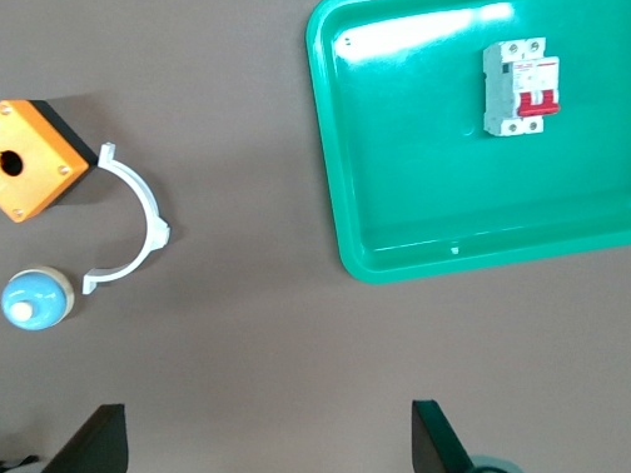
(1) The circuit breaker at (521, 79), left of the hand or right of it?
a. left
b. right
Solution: b
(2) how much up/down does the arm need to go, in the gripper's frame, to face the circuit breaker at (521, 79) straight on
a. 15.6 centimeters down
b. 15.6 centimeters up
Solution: b
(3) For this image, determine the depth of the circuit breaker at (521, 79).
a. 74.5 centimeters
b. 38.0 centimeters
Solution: b
